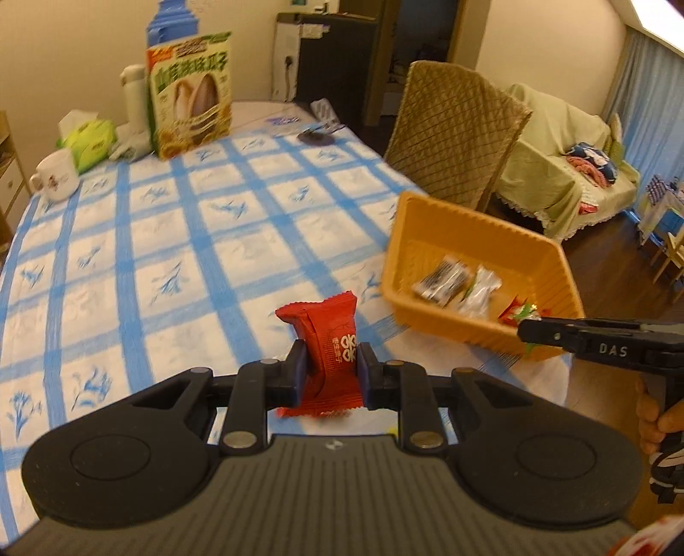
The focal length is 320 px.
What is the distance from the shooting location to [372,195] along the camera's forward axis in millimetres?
547

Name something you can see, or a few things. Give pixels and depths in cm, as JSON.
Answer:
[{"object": "red snack packet", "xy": [329, 347], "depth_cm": 14.7}, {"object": "orange tray", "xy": [445, 218], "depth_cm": 44.1}, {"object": "checked bench", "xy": [171, 240], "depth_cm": 41.4}]

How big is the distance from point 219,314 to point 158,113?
0.431m

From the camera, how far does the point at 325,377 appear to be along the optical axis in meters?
0.143

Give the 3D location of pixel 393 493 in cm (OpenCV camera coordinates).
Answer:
(1.0, 3.9, 4.5)

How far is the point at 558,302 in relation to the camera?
362 mm

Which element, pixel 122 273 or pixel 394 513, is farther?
pixel 122 273

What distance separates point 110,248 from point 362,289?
0.369 metres

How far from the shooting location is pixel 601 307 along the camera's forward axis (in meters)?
1.529

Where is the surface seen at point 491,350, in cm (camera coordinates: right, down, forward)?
(19.2, 9.7, 34.5)

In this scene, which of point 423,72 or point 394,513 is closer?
point 394,513

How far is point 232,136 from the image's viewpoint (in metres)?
0.669

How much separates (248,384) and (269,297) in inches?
11.27

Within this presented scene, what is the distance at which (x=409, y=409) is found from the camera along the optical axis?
0.073m

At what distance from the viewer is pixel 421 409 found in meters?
0.072

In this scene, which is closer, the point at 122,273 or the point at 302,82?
the point at 122,273

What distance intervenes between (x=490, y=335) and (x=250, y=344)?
0.852ft

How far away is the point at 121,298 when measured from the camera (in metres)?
0.333
